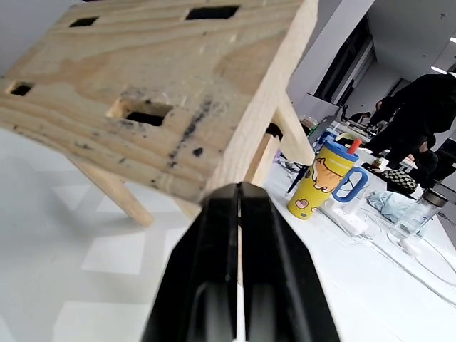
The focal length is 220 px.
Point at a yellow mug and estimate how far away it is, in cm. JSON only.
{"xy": [317, 187], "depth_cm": 52.8}
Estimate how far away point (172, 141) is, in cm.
9.6
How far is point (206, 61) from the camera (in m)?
0.112
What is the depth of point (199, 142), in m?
0.092
